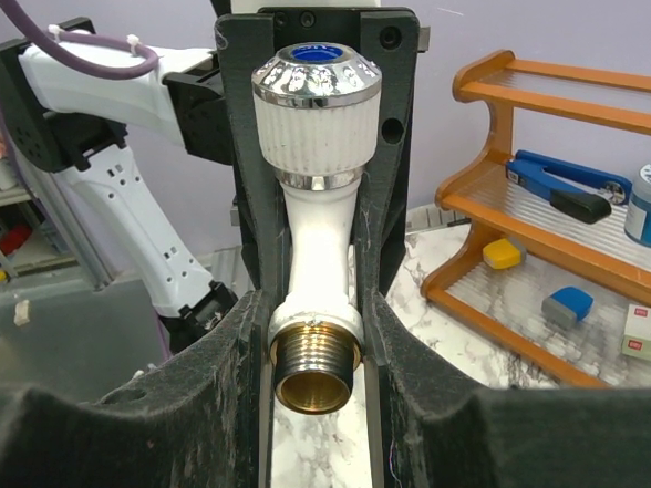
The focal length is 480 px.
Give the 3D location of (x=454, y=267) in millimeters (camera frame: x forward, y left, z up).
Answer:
(701, -189, -34)

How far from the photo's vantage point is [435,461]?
4.4 centimetres

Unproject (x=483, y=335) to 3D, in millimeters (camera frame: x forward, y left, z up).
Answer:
(626, -207, -121)

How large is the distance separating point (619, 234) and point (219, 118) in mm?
440

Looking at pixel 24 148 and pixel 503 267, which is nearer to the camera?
pixel 24 148

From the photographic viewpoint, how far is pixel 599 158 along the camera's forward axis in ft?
2.734

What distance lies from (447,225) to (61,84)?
0.629 meters

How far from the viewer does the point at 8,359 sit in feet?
2.515

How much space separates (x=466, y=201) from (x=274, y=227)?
47.9cm

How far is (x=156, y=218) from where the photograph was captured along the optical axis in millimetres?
525

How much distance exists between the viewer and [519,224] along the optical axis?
1.794ft

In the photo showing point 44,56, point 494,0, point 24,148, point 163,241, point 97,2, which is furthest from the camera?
point 494,0

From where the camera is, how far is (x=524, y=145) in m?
0.805

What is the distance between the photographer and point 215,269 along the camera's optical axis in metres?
0.854

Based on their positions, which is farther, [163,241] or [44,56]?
[163,241]

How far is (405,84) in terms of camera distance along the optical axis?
0.171 metres

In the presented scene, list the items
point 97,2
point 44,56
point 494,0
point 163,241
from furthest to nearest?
1. point 494,0
2. point 97,2
3. point 163,241
4. point 44,56

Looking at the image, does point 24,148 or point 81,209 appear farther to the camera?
point 81,209

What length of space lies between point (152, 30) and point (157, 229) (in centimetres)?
31.2

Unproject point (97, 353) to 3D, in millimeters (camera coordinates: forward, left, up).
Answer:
(735, 345, -166)

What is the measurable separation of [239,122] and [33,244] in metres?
2.905

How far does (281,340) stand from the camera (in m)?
0.124

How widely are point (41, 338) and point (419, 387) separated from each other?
870 mm
